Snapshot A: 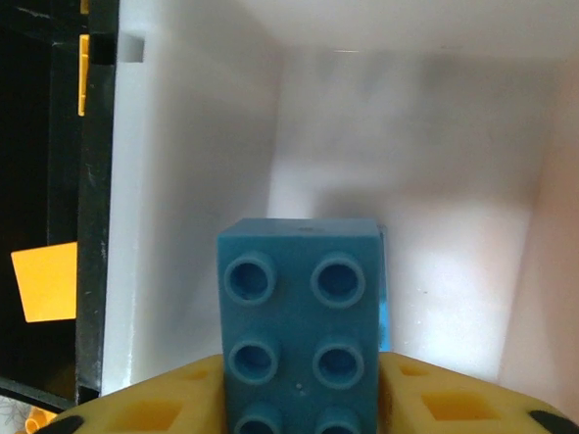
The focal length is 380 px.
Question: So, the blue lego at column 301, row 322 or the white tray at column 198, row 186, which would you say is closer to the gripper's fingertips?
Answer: The blue lego.

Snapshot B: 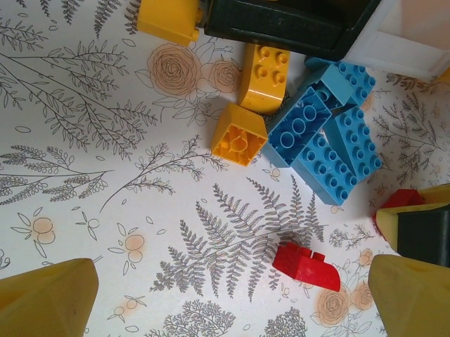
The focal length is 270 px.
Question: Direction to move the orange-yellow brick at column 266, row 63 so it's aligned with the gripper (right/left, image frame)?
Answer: Left.

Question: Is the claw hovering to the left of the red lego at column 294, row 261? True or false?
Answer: True.

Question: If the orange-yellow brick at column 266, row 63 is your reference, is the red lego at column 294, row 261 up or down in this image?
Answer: Down.

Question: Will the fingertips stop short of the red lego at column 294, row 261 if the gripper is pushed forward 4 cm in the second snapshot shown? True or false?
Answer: True.

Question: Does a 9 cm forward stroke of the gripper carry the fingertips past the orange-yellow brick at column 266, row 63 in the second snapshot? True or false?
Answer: False.

